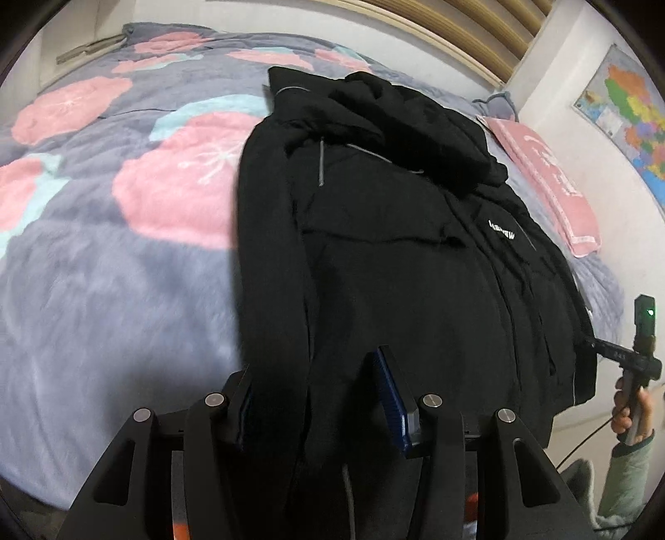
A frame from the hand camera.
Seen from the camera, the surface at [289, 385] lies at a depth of 10.4 cm.
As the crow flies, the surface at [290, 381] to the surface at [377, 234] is 12.1 cm.
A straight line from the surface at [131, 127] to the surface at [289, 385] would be 33.1 cm long.
